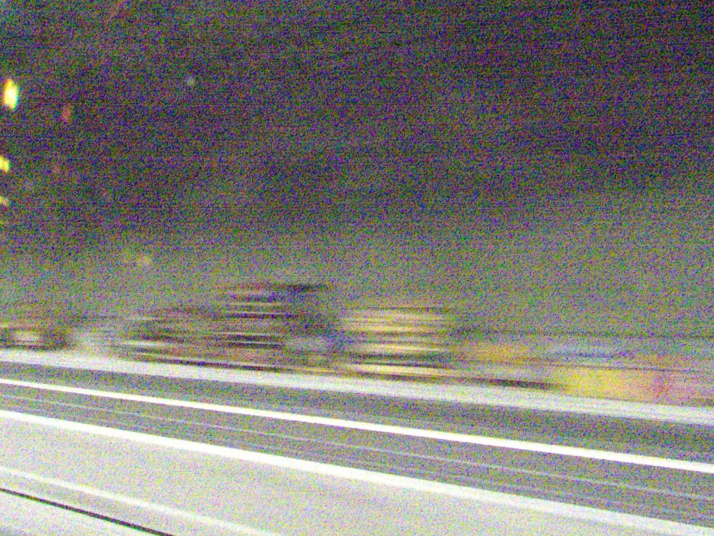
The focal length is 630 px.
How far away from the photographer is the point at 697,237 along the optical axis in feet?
29.9

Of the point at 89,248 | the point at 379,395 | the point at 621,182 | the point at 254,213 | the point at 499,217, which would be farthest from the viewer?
the point at 89,248

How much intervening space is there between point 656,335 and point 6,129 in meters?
13.8

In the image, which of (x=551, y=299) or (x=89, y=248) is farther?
(x=89, y=248)

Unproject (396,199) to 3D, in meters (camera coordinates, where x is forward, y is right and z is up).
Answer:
(10.96, 0.66, 1.13)

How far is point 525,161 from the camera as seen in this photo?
990cm

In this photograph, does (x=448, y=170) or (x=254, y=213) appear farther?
(x=254, y=213)

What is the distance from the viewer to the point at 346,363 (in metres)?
10.3

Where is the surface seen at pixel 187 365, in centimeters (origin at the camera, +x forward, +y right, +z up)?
(1131, -312, -171)

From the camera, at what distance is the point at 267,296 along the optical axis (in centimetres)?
1050

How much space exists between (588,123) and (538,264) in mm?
2090

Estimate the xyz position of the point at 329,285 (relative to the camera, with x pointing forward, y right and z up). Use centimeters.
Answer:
(1169, -53, -31)

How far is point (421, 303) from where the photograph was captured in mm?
9670

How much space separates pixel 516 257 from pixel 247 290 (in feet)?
14.5

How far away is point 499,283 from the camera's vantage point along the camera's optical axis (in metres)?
10.3

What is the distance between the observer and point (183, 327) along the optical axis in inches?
446

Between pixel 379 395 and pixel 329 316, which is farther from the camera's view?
pixel 329 316

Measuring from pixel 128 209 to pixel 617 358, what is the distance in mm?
10261

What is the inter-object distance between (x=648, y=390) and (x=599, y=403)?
0.56 m

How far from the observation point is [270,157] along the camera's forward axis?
11724 millimetres

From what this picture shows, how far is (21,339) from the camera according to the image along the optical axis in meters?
13.9

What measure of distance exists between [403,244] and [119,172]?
671 cm

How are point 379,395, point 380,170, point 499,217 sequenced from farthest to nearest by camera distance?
point 380,170 > point 499,217 > point 379,395
